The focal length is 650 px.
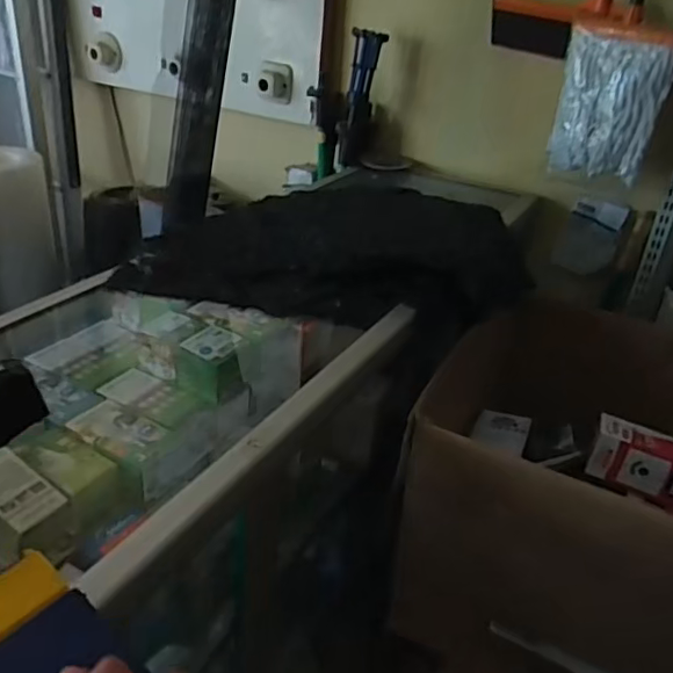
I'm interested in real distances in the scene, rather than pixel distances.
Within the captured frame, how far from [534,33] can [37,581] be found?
1.359m

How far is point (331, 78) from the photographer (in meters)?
1.632

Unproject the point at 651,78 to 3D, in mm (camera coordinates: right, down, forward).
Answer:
(564, -463, 1169)

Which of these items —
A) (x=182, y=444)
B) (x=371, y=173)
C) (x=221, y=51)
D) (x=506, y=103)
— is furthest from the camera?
(x=371, y=173)

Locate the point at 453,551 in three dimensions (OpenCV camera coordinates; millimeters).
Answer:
(142, 263, 798)

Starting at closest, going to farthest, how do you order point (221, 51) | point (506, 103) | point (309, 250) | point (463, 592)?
point (463, 592), point (309, 250), point (221, 51), point (506, 103)

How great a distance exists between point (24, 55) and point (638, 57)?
1.663 m

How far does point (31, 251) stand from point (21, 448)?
114.0cm

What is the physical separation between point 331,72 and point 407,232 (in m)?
0.852

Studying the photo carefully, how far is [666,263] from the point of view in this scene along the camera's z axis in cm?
137.9

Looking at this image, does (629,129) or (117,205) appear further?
(117,205)

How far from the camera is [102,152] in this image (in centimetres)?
213.1

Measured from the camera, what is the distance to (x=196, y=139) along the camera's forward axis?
117.6cm

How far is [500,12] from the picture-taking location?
133.4 centimetres

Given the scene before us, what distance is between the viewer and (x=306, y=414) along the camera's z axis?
2.159 feet

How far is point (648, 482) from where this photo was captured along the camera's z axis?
0.899m

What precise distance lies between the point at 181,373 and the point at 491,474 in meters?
0.378

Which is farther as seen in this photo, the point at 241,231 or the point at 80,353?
the point at 241,231

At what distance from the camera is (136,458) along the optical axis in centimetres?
67.2

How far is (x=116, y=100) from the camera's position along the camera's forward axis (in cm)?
205.0

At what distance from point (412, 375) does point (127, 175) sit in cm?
158.3

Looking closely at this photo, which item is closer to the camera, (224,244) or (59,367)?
(59,367)

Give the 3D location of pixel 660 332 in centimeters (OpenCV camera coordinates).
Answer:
(51.5, -0.6, 104.0)
